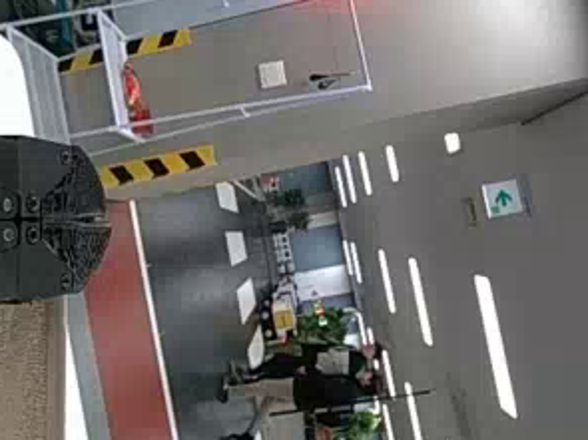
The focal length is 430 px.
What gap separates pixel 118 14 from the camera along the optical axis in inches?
83.25

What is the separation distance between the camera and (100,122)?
2130mm

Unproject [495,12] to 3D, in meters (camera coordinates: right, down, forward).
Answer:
(0.938, -0.974, 2.106)

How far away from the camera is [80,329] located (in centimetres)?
206.8

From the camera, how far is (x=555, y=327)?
3.03 m

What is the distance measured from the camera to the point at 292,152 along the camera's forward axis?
7.619 ft

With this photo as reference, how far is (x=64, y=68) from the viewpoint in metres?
2.13

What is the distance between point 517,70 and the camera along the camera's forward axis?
209.5 cm

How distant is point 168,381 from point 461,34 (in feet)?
9.41

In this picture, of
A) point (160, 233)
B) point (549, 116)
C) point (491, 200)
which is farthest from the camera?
point (160, 233)

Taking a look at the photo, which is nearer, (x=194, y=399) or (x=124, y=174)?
(x=124, y=174)

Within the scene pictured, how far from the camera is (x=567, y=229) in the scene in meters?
2.69

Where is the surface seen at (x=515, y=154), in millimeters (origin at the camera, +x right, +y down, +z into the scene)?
(1500, -450, 3086)

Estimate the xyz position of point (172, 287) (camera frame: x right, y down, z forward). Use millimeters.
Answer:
(-1044, 580, 3612)

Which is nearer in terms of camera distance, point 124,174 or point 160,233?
point 124,174

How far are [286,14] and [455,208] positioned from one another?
9.572 feet

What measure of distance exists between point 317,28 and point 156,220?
2.13 metres

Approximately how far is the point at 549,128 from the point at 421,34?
1.09m

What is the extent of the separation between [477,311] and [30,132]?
14.618ft

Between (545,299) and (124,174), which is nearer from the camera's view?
(124,174)

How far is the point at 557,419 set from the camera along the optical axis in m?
3.23

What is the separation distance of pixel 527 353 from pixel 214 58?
317.9 centimetres

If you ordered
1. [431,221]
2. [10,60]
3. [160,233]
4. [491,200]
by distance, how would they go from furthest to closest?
[431,221] → [160,233] → [491,200] → [10,60]
